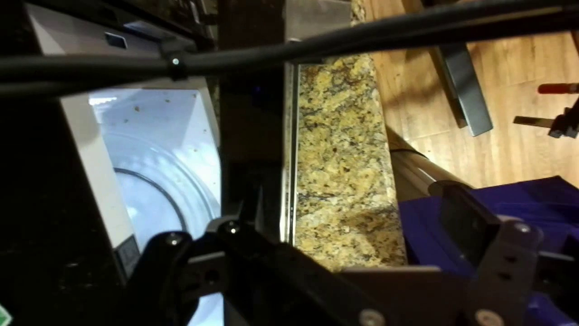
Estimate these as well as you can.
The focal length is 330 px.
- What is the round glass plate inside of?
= The round glass plate is inside what looks like an open microwave with a pale interior.
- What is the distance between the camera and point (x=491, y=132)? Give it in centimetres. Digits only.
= 127.5
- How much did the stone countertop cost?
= I can't tell what the countertop cost from a photo.
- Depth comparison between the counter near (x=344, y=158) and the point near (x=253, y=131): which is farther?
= counter
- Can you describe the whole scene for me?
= This looks like a kitchen seen from a gripper's camera, with dark gripper parts along the bottom and a black cable across the top. On the left is an open, pale-lined compartment with a round glass plate, and a speckled yellow-brown stone counter runs down the middle. On the right there is a light wood floor and something dark blue or purple.
